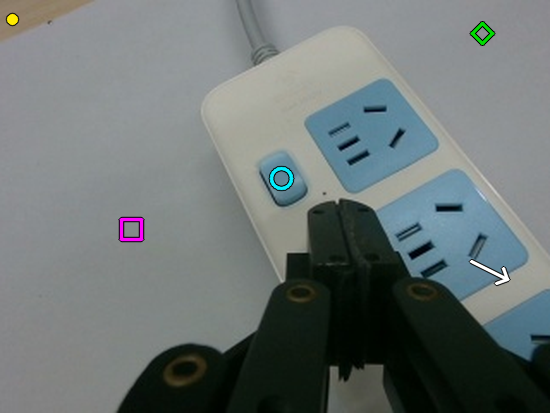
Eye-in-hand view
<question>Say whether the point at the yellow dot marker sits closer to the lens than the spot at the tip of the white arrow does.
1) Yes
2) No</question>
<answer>2</answer>
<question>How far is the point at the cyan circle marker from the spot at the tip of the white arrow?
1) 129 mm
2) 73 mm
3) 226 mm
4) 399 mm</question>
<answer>2</answer>
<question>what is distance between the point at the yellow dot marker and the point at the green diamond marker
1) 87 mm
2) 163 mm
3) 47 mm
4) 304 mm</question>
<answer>4</answer>
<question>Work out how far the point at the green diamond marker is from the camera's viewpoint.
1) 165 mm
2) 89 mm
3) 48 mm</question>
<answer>1</answer>
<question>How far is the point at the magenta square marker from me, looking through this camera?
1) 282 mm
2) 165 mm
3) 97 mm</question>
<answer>2</answer>
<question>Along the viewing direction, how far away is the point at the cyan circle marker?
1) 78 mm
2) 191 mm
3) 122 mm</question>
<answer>3</answer>
